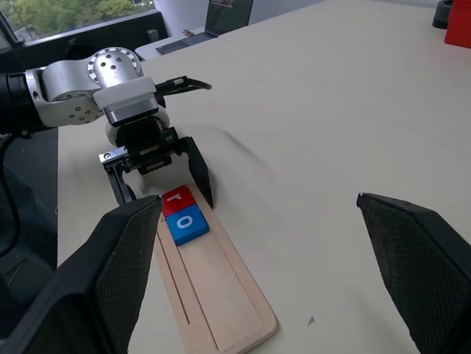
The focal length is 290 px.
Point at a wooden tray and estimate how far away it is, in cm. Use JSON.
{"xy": [223, 313], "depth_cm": 20.2}
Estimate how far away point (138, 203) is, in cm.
8.7
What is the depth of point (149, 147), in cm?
27.0
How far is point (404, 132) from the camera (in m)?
0.315
